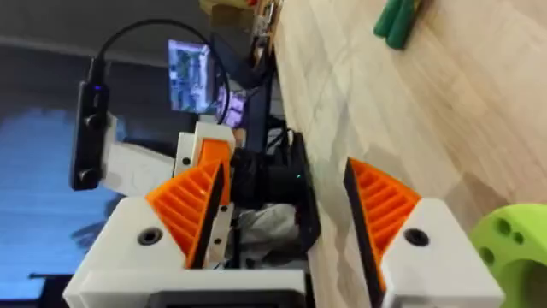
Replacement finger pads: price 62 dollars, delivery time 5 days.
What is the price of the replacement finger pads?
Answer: The replacement finger pads cost 62 dollars.
Depth-wise, which is further back, the surface at (x=196, y=14) or the surface at (x=238, y=197)?
Answer: The surface at (x=196, y=14)
Checking: how far is the surface at (x=150, y=280) from my camera right now (cm)? Roughly is fine.
Answer: 11 cm
Depth estimate for the spot located at (x=513, y=248), please. [cm] Roughly is fine.
Answer: 15 cm
The spot located at (x=513, y=248) and the surface at (x=99, y=222): distance (cm)? Roughly is fine.
Answer: 193 cm
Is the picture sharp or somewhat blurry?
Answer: Somewhat blurry
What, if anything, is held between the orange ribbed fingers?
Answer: Nothing
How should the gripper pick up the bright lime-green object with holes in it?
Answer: Open the jaws around its solid rim, then close gently so it doesn't slip or tip.
